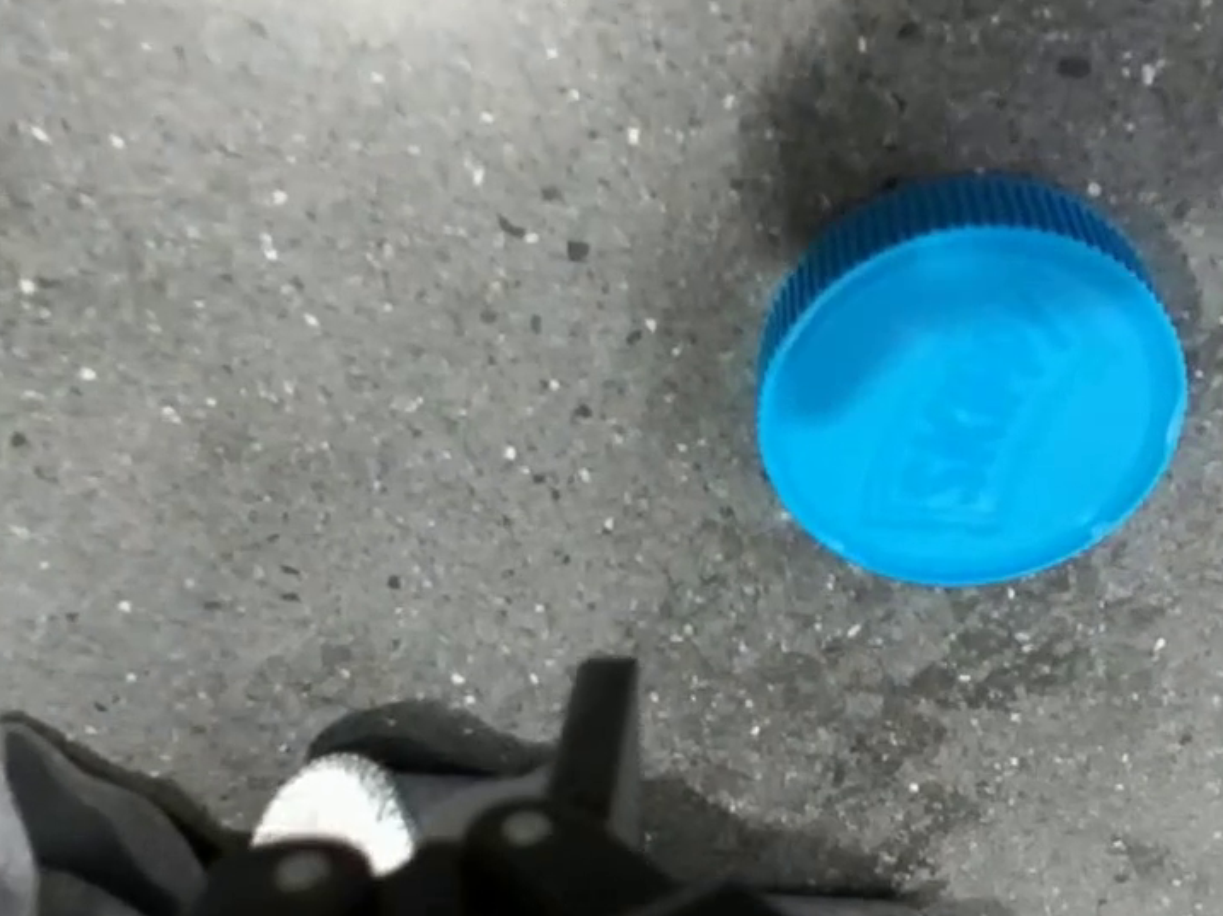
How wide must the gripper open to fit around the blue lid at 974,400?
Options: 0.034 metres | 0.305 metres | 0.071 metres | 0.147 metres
0.071 metres
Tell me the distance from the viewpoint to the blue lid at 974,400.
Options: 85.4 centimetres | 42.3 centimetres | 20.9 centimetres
20.9 centimetres
